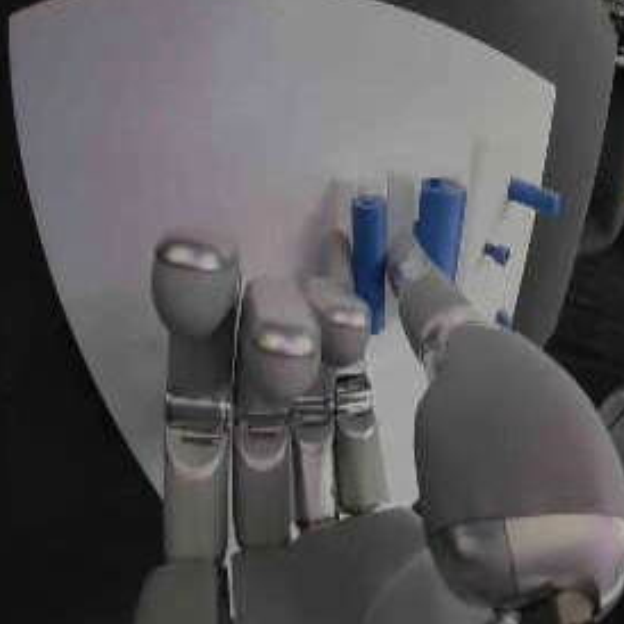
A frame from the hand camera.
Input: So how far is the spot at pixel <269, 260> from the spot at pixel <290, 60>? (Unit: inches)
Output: 2.5 inches
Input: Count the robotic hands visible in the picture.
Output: There is one robotic hand.
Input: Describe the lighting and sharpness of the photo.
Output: The photo is dimly lit and somewhat blurry.
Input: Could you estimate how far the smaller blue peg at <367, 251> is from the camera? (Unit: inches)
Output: 4.9 inches
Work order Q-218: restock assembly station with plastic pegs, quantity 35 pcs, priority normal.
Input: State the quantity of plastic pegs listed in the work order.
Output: The work order lists 35 pcs of plastic pegs.
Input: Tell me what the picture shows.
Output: A grey robotic hand reaches over a pale surface, with a blue cylindrical piece between its fingers and other blue pieces nearby.
